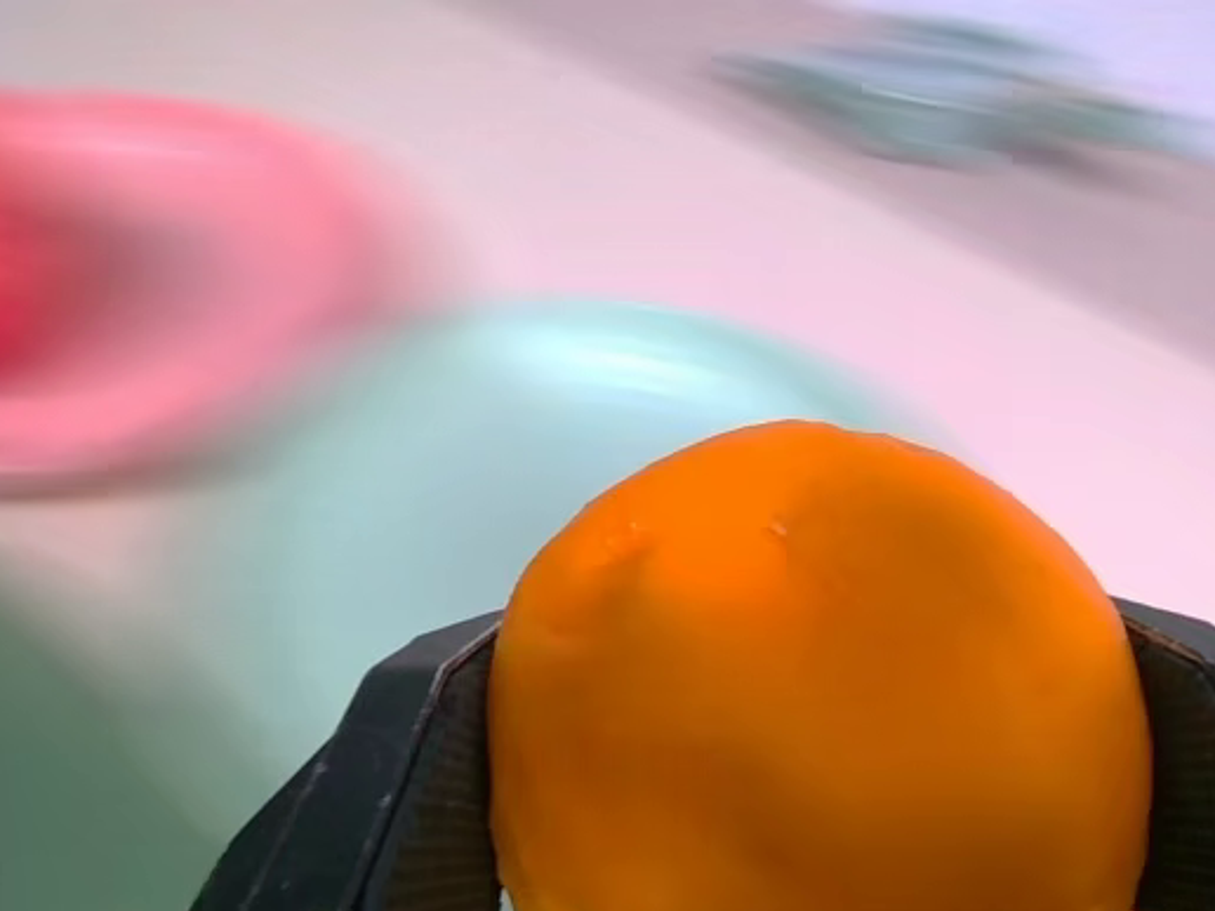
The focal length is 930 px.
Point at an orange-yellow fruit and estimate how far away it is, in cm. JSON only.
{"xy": [822, 740], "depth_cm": 7.0}
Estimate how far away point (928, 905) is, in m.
0.069
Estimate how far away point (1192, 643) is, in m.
0.078
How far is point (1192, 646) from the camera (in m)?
0.077
